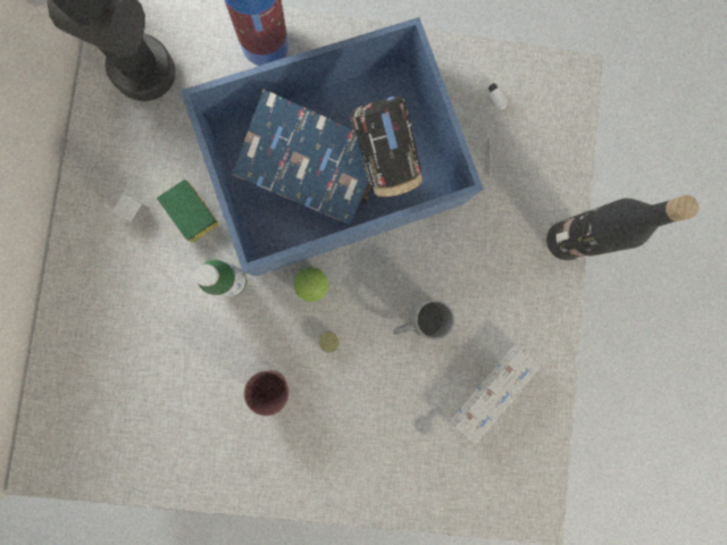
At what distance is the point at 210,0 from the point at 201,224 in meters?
0.423

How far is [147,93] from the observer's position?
0.814 meters

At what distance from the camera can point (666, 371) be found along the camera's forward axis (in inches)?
64.86

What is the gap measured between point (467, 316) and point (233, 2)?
630 mm

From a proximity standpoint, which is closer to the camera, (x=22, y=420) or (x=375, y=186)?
(x=375, y=186)

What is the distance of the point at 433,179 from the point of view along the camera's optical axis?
0.865 meters

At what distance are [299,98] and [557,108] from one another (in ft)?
1.599

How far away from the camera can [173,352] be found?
0.816 meters

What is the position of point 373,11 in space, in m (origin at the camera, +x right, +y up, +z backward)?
(0.034, 0.928, -1.669)

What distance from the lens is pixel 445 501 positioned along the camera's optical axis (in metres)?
0.828

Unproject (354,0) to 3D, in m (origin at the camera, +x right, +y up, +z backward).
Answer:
(-0.030, 0.967, -1.668)

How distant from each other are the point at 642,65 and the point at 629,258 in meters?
0.717

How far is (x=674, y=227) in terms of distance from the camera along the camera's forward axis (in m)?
1.687

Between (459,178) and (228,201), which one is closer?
(228,201)

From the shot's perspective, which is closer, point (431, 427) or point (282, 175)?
point (282, 175)

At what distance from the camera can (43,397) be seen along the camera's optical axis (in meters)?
0.797

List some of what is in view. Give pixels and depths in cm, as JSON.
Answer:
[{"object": "cylinder", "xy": [328, 342], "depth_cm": 81.3}, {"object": "cup", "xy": [266, 393], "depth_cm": 81.7}, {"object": "box", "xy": [495, 394], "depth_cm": 80.6}, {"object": "bottle", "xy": [616, 226], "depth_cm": 67.2}]

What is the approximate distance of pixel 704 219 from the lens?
5.566ft
